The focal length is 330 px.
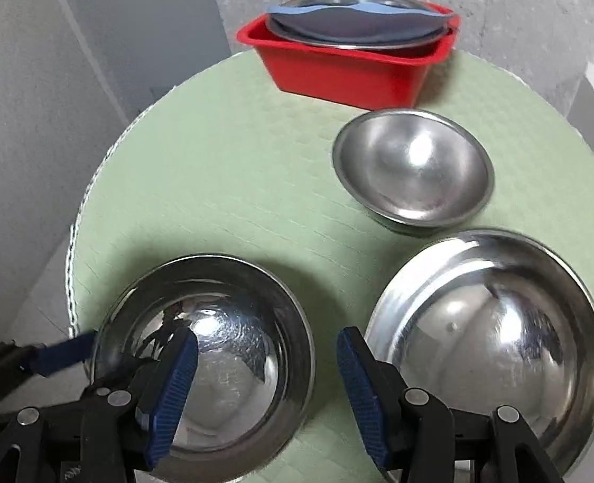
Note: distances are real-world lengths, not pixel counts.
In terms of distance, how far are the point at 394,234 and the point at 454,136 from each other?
3.65 inches

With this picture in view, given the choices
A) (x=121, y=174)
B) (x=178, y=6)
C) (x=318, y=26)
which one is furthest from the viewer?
(x=178, y=6)

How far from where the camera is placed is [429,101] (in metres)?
0.314

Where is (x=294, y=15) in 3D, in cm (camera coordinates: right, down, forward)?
(0.3, -20.4, 24.6)

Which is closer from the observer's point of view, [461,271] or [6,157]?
[461,271]

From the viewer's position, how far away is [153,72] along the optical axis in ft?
4.547

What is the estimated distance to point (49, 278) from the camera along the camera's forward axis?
142.8cm

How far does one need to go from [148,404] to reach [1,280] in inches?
73.85

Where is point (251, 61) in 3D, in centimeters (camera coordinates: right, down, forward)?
(-5.8, -25.1, 40.5)

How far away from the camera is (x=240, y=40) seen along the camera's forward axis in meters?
0.292

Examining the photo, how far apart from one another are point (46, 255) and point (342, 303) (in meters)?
1.906

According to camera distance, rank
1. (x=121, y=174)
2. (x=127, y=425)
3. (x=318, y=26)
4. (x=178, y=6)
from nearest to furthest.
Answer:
1. (x=127, y=425)
2. (x=318, y=26)
3. (x=121, y=174)
4. (x=178, y=6)

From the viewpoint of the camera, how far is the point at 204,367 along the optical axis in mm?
192

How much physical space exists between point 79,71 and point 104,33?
256 mm

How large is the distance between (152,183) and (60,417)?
0.891 feet

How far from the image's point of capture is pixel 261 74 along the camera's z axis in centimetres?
37.9

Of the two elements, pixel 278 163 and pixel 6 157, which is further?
pixel 6 157

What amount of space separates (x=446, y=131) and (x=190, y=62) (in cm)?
137.9

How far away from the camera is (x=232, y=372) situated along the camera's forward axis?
19.0 cm

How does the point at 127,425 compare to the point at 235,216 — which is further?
the point at 235,216

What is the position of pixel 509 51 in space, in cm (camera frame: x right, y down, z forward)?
(59.1, -51.1, 63.5)

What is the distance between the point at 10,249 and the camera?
1217 millimetres

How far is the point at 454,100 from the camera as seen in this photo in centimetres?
31.3
